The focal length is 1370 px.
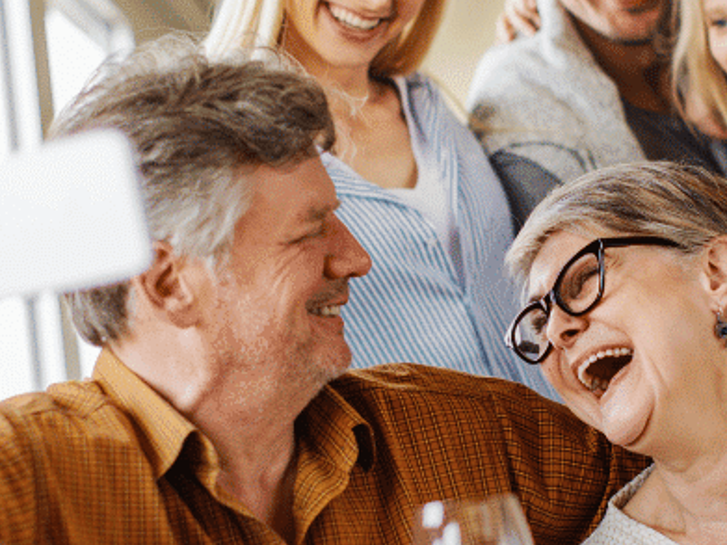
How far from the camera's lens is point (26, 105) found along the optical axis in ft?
9.33

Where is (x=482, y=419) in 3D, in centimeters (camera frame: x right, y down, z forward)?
(15, 19, 171)

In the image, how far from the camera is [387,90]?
2.35 m

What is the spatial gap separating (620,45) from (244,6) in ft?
2.12

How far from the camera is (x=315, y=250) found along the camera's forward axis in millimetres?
1568

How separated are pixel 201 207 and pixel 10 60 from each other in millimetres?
1475

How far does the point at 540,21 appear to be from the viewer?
2444 millimetres

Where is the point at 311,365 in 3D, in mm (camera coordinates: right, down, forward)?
(-57, 104, 1526)

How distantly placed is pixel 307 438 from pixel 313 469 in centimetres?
7

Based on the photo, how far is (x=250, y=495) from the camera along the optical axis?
1.54 m

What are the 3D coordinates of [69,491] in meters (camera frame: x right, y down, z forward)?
(-0.29, 0.22, 1.37)

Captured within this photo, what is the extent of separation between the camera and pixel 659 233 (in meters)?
1.61

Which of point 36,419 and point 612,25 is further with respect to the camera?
point 612,25

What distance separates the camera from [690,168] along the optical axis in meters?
1.71

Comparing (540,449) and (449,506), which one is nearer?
(449,506)

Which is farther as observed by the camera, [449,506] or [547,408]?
[547,408]

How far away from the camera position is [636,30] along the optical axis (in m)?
2.36

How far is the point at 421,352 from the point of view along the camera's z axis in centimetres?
215

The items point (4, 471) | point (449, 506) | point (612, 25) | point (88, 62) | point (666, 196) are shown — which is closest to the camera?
point (449, 506)

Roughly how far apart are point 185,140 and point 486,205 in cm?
82

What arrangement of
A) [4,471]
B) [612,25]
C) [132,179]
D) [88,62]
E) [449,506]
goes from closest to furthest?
[132,179], [449,506], [4,471], [612,25], [88,62]

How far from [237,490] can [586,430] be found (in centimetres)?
50

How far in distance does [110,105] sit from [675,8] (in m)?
1.14
